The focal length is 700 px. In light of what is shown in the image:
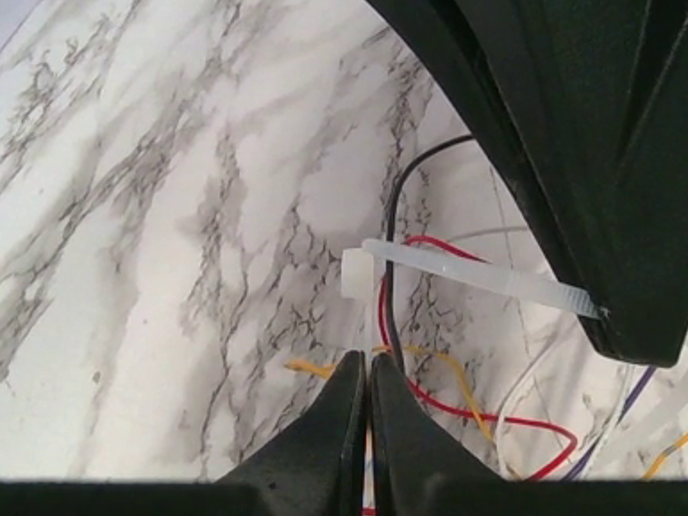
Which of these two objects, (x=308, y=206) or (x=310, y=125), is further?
(x=310, y=125)

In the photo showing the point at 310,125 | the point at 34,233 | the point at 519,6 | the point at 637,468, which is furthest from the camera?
the point at 34,233

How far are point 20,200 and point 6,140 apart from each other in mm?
70

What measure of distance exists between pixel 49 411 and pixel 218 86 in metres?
0.203

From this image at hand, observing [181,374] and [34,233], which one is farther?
[34,233]

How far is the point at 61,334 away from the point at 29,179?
135 mm

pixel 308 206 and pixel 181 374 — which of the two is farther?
pixel 308 206

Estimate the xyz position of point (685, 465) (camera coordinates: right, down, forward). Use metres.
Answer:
(0.106, 0.064, 0.210)

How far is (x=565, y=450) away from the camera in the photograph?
22.7cm

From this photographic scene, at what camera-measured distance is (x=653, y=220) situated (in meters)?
0.119

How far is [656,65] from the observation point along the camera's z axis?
0.373ft

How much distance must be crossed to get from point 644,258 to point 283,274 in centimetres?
21.5

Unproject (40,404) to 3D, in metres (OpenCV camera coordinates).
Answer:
(-0.144, 0.070, 0.336)

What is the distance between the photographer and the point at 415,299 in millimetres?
283

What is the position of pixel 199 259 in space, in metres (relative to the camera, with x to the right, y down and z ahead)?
(-0.070, 0.001, 0.345)

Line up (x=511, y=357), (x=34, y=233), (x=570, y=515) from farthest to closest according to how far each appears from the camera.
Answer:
1. (x=34, y=233)
2. (x=511, y=357)
3. (x=570, y=515)

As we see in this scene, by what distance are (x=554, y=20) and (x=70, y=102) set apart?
42.7 centimetres

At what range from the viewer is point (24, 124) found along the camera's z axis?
0.483 m

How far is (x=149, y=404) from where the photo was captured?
0.309 m

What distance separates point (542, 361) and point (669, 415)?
0.151ft

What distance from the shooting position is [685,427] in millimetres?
215

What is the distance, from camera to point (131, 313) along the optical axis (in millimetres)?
344

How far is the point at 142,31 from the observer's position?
1.595ft
